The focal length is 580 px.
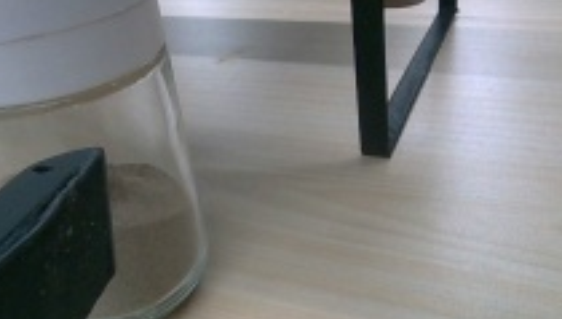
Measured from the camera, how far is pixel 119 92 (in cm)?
18.4

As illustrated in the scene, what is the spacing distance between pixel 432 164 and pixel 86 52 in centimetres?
20.0

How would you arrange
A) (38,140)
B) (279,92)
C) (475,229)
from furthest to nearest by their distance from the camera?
(279,92) → (475,229) → (38,140)

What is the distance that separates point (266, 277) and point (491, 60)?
271 millimetres

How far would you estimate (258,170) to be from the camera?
12.71 inches

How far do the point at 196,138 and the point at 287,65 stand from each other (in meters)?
0.12

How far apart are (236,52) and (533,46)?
238 millimetres

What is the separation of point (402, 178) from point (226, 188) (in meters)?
0.09

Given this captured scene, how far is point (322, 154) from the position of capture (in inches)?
13.06

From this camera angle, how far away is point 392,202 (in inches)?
11.22

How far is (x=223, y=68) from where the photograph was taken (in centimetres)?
46.2

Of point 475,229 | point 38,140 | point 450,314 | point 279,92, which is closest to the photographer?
point 38,140

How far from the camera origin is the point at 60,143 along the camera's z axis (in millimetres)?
181

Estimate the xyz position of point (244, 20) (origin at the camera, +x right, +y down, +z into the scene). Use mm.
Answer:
(-35, -137, 568)

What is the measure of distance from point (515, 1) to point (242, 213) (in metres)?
0.39

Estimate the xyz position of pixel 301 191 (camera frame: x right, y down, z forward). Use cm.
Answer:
(1.0, 1.6, 30.2)

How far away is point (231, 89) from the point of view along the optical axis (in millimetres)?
423

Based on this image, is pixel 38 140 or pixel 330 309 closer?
pixel 38 140

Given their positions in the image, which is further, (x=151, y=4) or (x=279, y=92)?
(x=279, y=92)

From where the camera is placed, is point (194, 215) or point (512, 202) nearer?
point (194, 215)

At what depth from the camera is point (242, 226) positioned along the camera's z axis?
279 mm

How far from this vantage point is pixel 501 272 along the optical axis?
23.8cm

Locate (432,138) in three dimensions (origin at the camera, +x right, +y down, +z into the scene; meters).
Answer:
(0.088, -0.013, 0.336)
